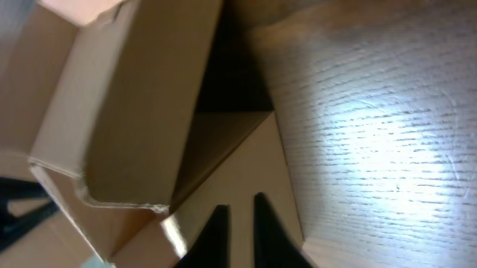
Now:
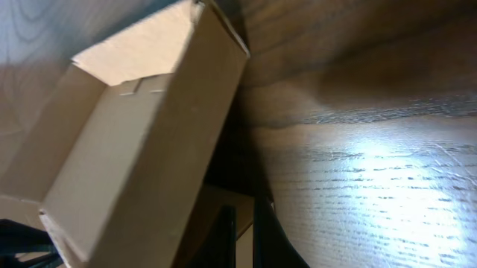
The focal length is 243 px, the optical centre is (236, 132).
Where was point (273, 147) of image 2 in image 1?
[270, 47]
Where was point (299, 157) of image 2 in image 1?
[299, 50]
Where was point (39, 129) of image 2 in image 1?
[11, 73]
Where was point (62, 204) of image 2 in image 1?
[52, 146]
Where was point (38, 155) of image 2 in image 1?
[15, 102]
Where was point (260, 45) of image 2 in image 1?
out of view
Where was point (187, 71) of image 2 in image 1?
out of view
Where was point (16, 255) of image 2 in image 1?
[11, 209]
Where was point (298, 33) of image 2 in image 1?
out of view
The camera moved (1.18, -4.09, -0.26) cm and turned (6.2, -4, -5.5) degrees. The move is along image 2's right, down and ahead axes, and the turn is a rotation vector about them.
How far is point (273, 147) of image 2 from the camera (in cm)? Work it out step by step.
Same point in image 1: (270, 47)
Lens distortion: small
Without the rotation = (270, 47) rotated by (-6.2, 4, 5.5) degrees = (293, 79)
Disparity in y = 79 − 147 = -68 px
Pixels from centre = 79 − 132 = -53 px
Depth = (focal length × move down − pixels from centre × move ahead) ÷ disparity = (243 × (-4.09) − (-53) × (-0.26)) ÷ (-68) = (-993.87 − 13.78) ÷ (-68) = -1007.65 ÷ (-68) = 14.8 cm
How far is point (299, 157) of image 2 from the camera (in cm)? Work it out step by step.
Same point in image 1: (299, 50)
Lens distortion: small
Without the rotation = (299, 50) rotated by (-6.2, 4, 5.5) degrees = (322, 84)
Disparity in y = 84 − 157 = -73 px
Pixels from centre = 84 − 132 = -48 px
Depth = (focal length × move down − pixels from centre × move ahead) ÷ disparity = (243 × (-4.09) − (-48) × (-0.26)) ÷ (-73) = (-993.87 − 12.48) ÷ (-73) = -1006.35 ÷ (-73) = 13.8 cm
